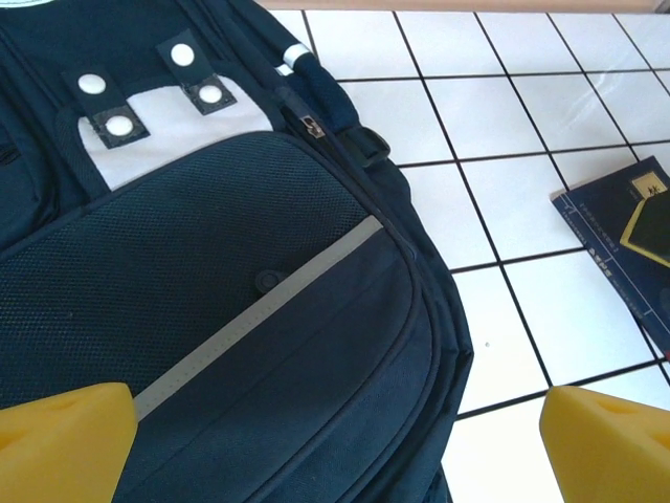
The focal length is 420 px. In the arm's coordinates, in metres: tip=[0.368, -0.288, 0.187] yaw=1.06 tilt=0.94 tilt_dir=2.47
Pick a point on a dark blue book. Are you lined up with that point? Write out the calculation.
Dark blue book: pixel (601, 209)
Spot straight below the gripper: (289, 432)
Error right in the picture ≈ 0.273 m
Error up in the picture ≈ 0.187 m
Picture right, in the arm's axes = (cos(yaw), sin(yaw)) = (cos(1.06), sin(1.06)) = (0.489, 0.872)
Picture up, in the arm's axes = (-sin(yaw), cos(yaw)) = (-0.872, 0.489)
Move = error right * picture right + error up * picture up = 0.273 * (0.489, 0.872) + 0.187 * (-0.872, 0.489) = (-0.030, 0.329) m
Target = tip + move = (0.368, -0.288) + (-0.030, 0.329) = (0.338, 0.041) m
Distance to move = sqrt((-0.030)^2 + 0.329^2) = 0.330 m
Lined up (within 0.02 m)? 0.330 >= 0.02, so no
